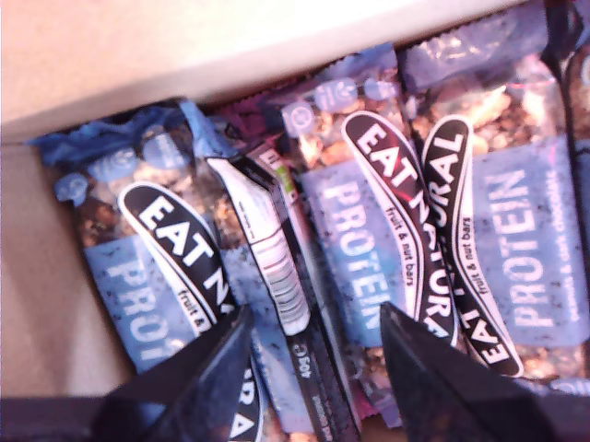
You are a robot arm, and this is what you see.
How far do you reckon the surface at x=130, y=342 is from the surface at x=321, y=288? Round it.
6cm
I need the actual distance from the surface at x=502, y=389 to the surface at x=28, y=130, not the on-screen one. Round it.
12cm
What's the range from the camera to the surface at x=502, y=389? Round it.
8cm
Work out how far the surface at x=569, y=177 is from the camera's viewpoint. Round it.
12cm
The surface at x=356, y=292 — depth? Round it.
14cm
Please estimate how far the surface at x=356, y=292 lies from the surface at x=525, y=233. Round it.
5cm
